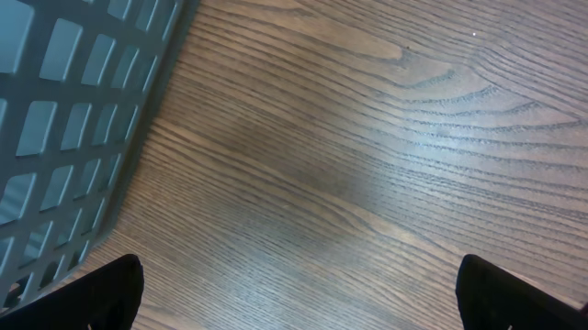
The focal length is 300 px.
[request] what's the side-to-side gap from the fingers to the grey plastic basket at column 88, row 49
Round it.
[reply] 10 centimeters to the left
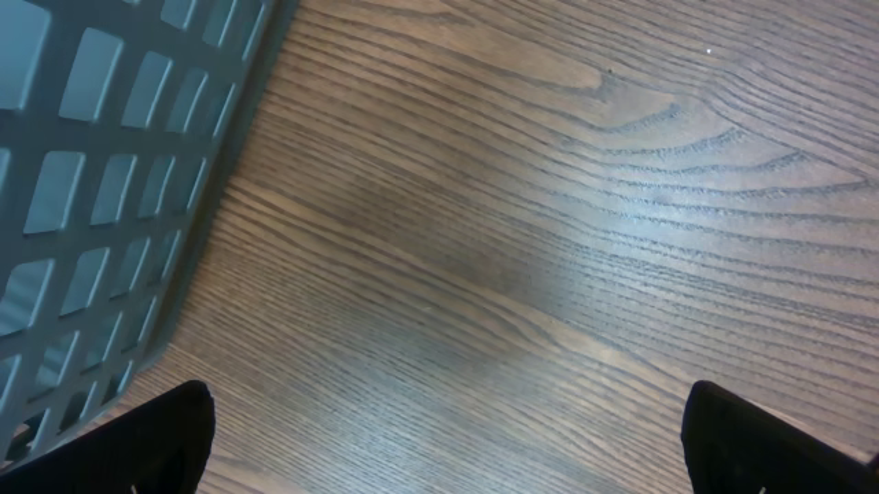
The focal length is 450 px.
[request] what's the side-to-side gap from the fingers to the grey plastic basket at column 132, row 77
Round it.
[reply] 10 centimeters to the left
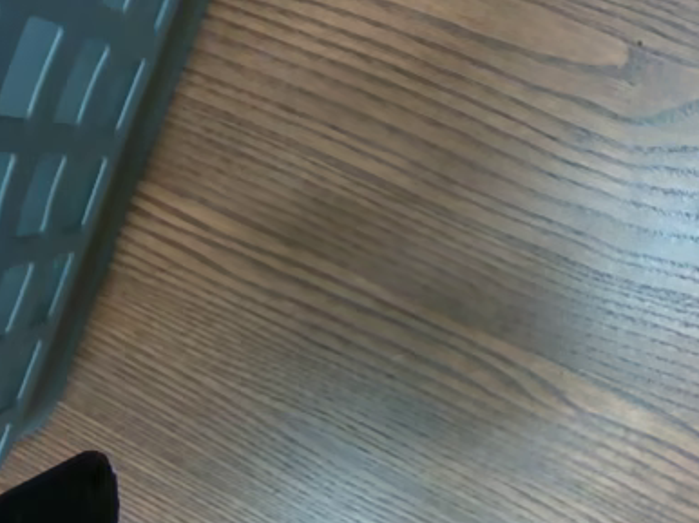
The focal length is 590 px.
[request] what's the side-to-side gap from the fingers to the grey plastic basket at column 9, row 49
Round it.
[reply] 10 centimeters to the left
